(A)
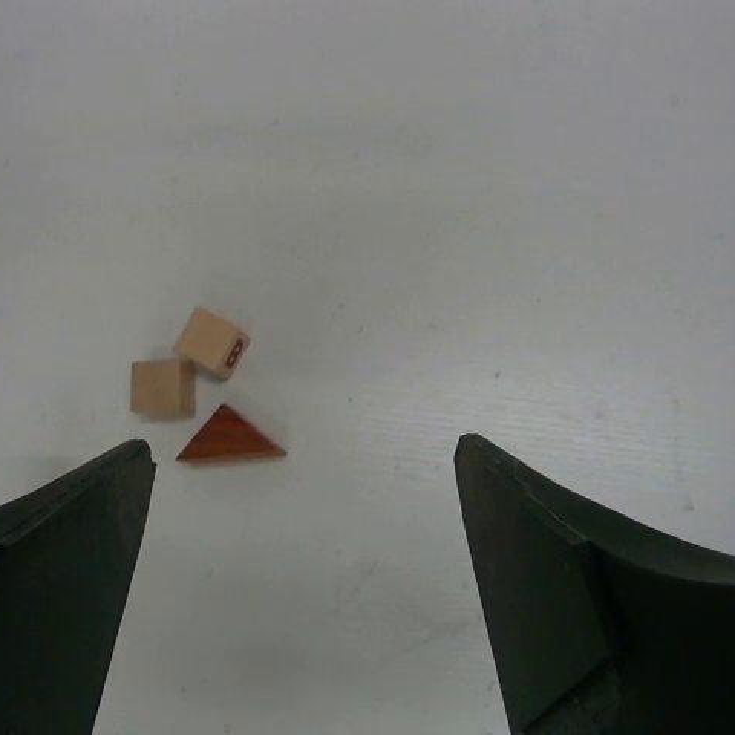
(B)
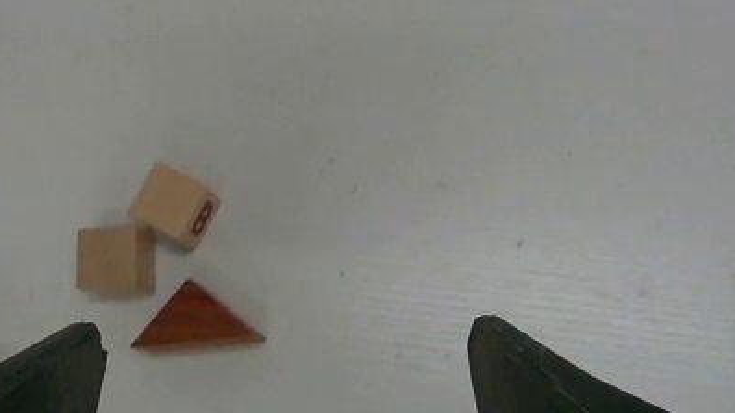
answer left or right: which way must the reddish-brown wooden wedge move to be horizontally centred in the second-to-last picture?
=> Right.
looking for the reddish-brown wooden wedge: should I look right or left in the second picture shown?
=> Left.
